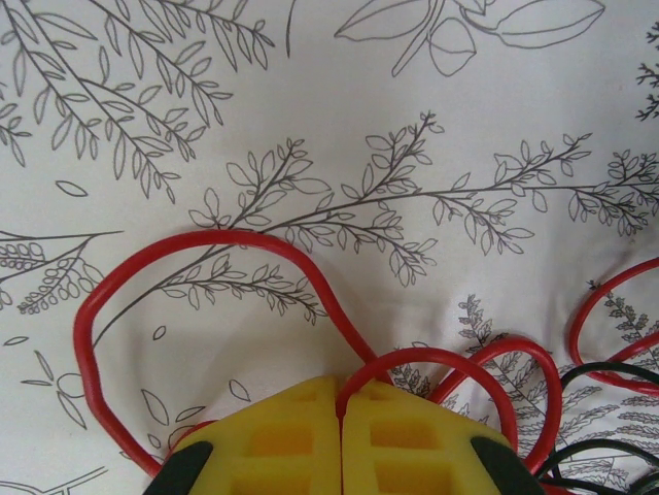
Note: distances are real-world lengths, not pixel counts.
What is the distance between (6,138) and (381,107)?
0.231ft

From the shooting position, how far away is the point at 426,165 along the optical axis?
8.0cm

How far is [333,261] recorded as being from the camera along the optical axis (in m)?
0.08

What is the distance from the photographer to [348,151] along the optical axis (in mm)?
79

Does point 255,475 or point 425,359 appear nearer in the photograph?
point 255,475

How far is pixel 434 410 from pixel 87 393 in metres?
0.07

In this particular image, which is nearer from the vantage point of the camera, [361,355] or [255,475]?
[255,475]

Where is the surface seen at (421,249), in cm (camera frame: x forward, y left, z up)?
(8.5, -1.9, 0.0)

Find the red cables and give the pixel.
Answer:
(208, 237)

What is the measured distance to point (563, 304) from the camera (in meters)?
0.09

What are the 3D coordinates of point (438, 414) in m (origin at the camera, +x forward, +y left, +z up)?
(0.071, -0.019, -0.029)

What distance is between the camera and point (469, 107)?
0.255 feet

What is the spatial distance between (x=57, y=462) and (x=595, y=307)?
0.13 m

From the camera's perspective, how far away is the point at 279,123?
3.01 inches

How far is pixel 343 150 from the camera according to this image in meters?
0.08

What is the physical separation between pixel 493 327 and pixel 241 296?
57mm

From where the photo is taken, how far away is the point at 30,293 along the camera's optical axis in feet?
0.27
